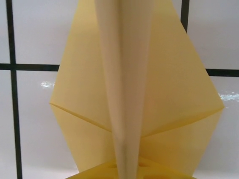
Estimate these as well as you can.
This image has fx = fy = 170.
Please say distance from gripper finger tip until the yellow paper at pixel x=176, y=84. Answer: 51 millimeters
